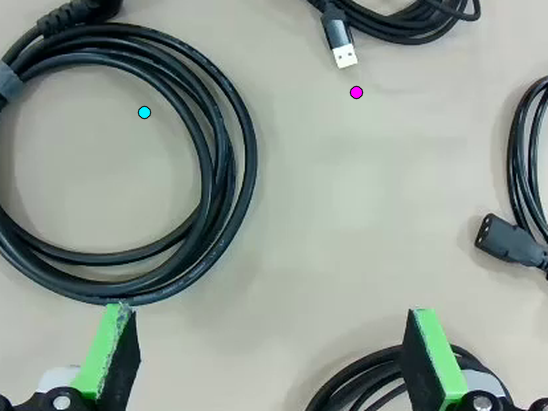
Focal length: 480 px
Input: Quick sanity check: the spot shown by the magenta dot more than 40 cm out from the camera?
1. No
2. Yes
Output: 1
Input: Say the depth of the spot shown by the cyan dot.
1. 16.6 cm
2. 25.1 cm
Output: 2
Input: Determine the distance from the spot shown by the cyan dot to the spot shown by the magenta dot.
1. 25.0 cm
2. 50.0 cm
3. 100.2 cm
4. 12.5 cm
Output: 4
